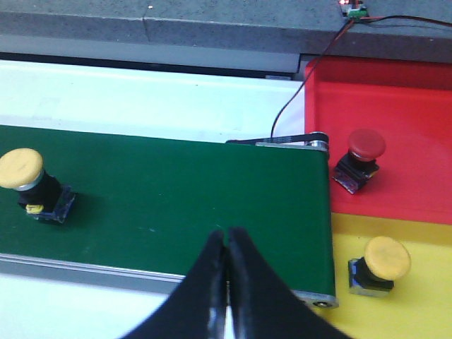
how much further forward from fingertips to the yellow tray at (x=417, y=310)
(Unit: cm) Approximately 16.5 cm.
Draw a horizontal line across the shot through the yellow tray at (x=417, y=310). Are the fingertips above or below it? The fingertips appear above the yellow tray at (x=417, y=310) in the shot.
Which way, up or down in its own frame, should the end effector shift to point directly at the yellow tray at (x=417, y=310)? For pointing at the yellow tray at (x=417, y=310), the required vertical shift in the tool frame is down.
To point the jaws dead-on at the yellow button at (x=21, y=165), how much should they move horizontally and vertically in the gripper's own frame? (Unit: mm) The gripper should go 172 mm left and 35 mm down.
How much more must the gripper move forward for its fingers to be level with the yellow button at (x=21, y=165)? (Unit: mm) Estimated 178 mm.
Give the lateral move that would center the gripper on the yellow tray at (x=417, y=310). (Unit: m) That's 0.185 m right.
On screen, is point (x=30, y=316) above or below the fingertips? In the frame, point (x=30, y=316) is below the fingertips.
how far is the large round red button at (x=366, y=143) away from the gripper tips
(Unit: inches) It measures 11.3 in.
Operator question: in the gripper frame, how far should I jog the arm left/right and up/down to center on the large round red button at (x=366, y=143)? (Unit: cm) Shift 14.7 cm right and 3.8 cm down.
